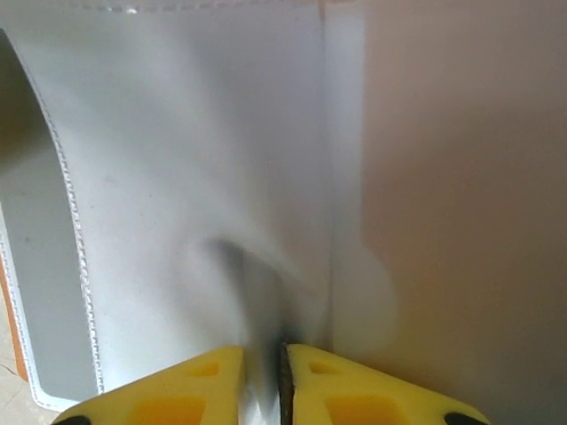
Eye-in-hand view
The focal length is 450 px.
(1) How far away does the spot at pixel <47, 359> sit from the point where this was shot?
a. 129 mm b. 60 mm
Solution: a. 129 mm
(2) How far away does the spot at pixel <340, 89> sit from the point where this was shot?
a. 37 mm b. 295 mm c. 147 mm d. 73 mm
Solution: d. 73 mm
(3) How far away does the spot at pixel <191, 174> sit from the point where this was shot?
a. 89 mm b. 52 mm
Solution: a. 89 mm
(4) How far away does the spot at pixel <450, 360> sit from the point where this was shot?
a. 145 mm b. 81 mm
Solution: b. 81 mm
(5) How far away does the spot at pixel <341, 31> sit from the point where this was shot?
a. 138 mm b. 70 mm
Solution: b. 70 mm
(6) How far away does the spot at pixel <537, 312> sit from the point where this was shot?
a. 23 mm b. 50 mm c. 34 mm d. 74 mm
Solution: d. 74 mm
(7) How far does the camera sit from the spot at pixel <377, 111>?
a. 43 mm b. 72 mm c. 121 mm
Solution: b. 72 mm
